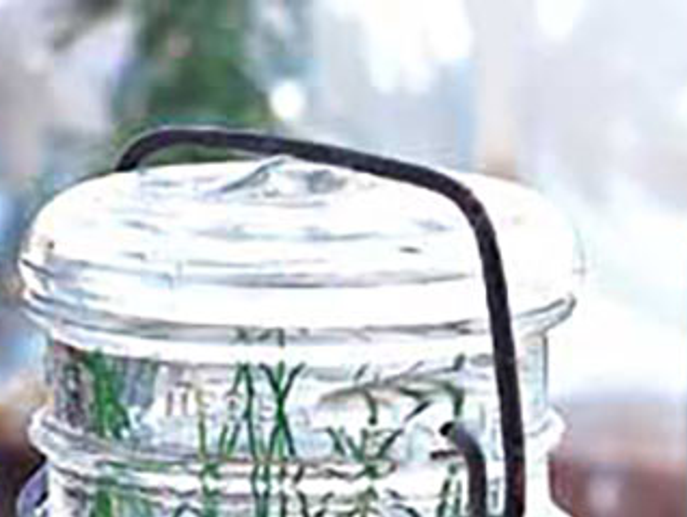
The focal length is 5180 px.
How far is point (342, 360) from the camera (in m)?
0.759
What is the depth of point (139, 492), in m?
0.778
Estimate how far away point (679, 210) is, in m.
1.269
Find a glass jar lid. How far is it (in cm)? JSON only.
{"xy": [286, 260], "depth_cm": 75.3}
